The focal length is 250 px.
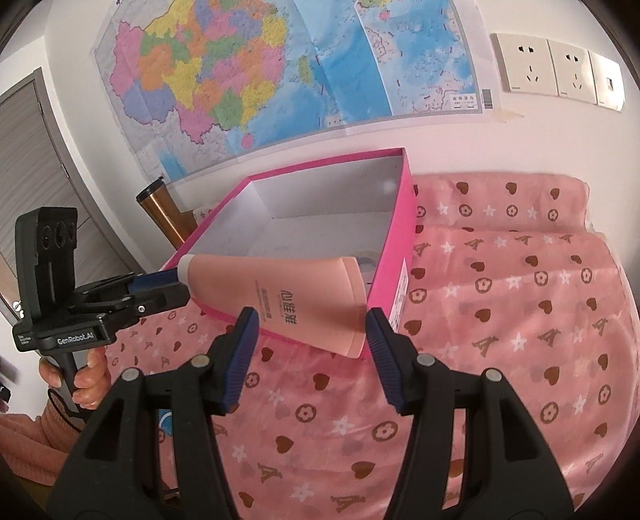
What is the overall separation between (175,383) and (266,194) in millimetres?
426

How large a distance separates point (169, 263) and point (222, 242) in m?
0.107

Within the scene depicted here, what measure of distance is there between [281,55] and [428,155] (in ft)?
0.890

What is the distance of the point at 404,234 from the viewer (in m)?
0.241

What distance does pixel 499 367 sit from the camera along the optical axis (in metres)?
0.153

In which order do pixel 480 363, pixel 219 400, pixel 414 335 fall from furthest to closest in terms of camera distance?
1. pixel 414 335
2. pixel 480 363
3. pixel 219 400

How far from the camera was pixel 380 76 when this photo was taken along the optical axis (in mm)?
262

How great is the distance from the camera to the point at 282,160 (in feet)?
1.418

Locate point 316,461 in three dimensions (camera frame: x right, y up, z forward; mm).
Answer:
(5, -184, 156)

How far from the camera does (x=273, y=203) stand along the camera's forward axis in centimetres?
46.7

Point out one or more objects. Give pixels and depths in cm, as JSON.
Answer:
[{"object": "bronze flask", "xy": [161, 213], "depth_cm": 50.5}, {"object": "pink patterned bedcover", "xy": [500, 319], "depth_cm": 18.5}, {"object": "box", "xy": [400, 240], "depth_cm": 22.0}]

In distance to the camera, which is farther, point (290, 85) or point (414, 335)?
point (290, 85)

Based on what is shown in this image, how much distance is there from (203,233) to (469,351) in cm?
38.5

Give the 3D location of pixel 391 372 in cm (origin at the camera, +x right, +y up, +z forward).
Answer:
(2.8, -4.2, 7.5)

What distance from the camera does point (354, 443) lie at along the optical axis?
16.1 cm

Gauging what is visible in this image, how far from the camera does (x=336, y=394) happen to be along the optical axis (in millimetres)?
205

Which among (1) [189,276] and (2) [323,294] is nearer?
(2) [323,294]

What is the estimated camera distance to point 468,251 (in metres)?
0.269
